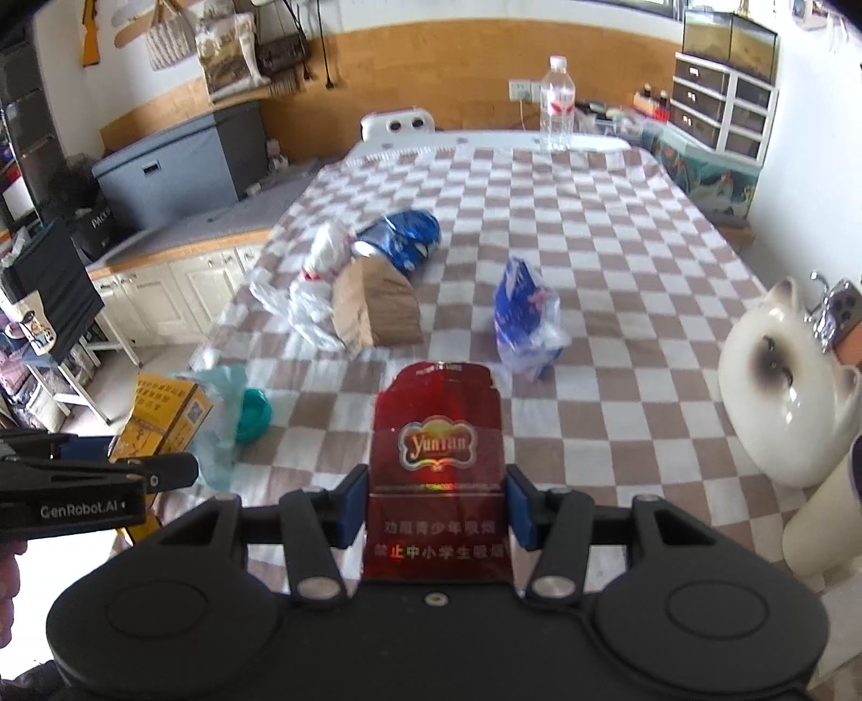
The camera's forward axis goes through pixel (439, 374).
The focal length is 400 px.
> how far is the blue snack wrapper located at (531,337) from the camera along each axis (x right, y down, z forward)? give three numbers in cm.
(6.9, -2.8, 29.7)
